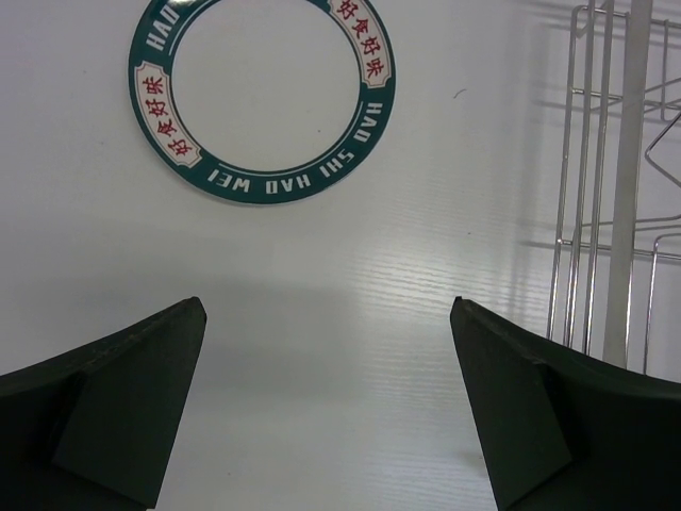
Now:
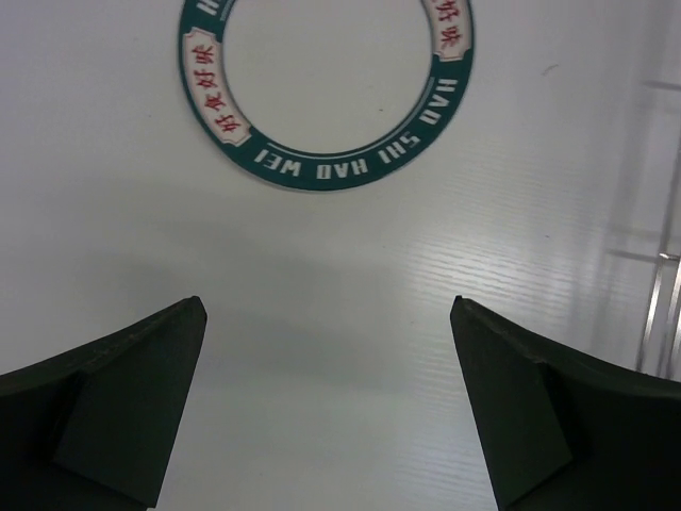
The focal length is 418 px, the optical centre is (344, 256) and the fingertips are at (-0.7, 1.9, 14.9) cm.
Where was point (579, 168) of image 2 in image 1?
[490, 174]
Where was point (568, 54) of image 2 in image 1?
[473, 81]
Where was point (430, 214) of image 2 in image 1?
[368, 220]
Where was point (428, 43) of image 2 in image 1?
[356, 72]
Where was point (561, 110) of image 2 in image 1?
[471, 127]
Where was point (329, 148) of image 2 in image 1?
[275, 166]
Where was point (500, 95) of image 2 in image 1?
[420, 115]
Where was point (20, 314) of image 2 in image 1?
out of view
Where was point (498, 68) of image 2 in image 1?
[416, 93]
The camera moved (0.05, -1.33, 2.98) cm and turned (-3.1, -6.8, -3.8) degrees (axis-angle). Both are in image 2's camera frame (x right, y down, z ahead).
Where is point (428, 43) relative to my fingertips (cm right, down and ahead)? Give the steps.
Same point in image 1: (356, 72)
Lens distortion: small
With the camera's turn undone = (356, 72) rotated by (3.1, 6.8, 3.8) degrees = (420, 45)
Shift in x = 420 - 428 = -8 px, too small to triangulate
Estimated depth ~ 26.3 cm
Right of the camera = (x - centre x) * depth / focal length = (428 - 344) * 26.3 / 418 = 5.3 cm
Down from the camera = (y - centre y) * depth / focal length = (43 - 256) * 26.3 / 418 = -13.4 cm
From the fingertips = (right, down, depth) - fingertips = (5.3, -13.4, 26.3) - (-0.7, 1.9, 14.9) = (6.0, -15.3, 11.4) cm
Between the fingers? no
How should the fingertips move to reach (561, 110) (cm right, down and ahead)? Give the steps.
Same point in image 1: (471, 127)
Lens distortion: small
With the camera's turn undone = (471, 127) rotated by (3.1, 6.8, 3.8) degrees = (540, 106)
Shift in x = 540 - 561 = -21 px
Pixels from centre = 540 - 344 = 196 px
Depth = (focal length * move right - pixels from centre * move ahead) / shift = (418 * 0.05 - 196 * 2.98) / (-21) = (20.9 - 584.08) / (-21) = -563.18 / (-21) = 26.8 cm
Right of the camera ~ 14.1 cm
Down from the camera ~ -9.4 cm
From the fingertips = (right, down, depth) - fingertips = (14.1, -9.4, 26.8) - (-0.7, 1.9, 14.9) = (14.8, -11.3, 11.9) cm
Between the fingers? no
